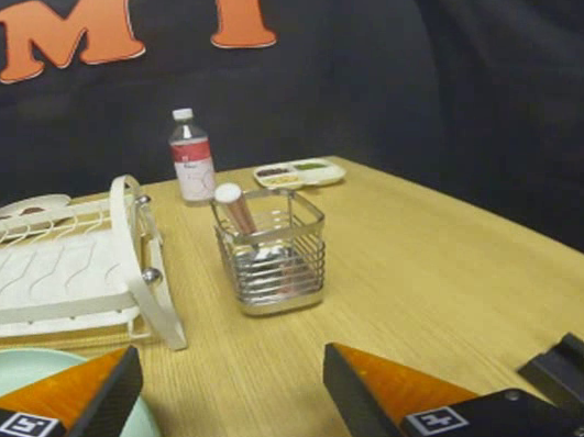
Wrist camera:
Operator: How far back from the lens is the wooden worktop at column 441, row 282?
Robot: 317 millimetres
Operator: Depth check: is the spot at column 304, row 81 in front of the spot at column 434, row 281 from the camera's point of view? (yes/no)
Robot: no
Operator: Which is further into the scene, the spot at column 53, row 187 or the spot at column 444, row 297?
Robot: the spot at column 53, row 187
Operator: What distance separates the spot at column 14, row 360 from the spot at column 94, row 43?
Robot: 722 millimetres
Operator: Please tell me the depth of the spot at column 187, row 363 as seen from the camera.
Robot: 232 millimetres
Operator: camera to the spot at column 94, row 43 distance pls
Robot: 593 millimetres
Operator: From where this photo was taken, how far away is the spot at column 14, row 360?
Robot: 183 millimetres
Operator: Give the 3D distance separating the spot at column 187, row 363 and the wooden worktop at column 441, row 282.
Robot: 238 millimetres
